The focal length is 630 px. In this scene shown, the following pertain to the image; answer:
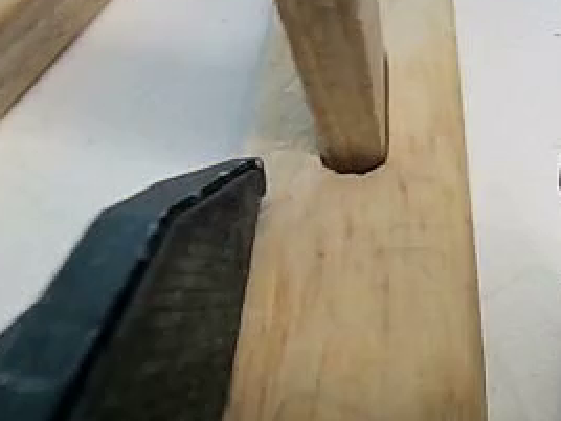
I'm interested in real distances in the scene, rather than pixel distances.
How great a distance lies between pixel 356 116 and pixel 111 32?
8.2 centimetres

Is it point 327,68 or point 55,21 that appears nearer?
point 327,68

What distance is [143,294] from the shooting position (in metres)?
0.068

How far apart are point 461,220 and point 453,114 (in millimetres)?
21

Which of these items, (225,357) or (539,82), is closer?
(225,357)

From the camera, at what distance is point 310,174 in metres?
0.105

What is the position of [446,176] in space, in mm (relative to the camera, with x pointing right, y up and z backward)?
(27, 5, -102)

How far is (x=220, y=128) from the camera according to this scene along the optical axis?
135 millimetres

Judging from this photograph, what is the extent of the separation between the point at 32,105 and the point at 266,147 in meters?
0.058

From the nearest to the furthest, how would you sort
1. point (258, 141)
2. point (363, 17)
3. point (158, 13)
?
point (363, 17) → point (258, 141) → point (158, 13)

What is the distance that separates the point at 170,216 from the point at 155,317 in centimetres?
1.3

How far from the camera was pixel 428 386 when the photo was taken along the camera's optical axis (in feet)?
0.279

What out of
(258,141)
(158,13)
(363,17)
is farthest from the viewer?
(158,13)

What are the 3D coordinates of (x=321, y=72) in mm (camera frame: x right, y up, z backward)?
(6, 19, -87)

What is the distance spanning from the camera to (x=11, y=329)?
6.6 cm

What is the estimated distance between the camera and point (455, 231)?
0.319 ft

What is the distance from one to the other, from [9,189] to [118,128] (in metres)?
0.022

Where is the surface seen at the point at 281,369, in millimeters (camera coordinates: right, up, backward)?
(1, -21, -89)

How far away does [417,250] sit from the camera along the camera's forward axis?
96mm

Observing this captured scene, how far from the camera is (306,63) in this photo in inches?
3.40

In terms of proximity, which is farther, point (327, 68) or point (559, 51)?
point (559, 51)

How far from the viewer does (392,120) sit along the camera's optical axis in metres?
0.109
